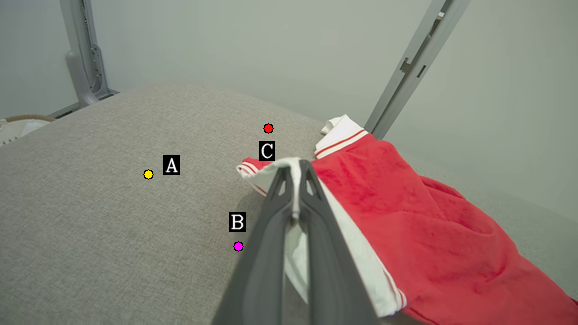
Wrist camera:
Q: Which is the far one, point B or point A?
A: point A
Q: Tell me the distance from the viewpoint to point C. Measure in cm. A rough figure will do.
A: approx. 36 cm
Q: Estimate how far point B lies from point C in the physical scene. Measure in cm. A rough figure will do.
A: approx. 20 cm
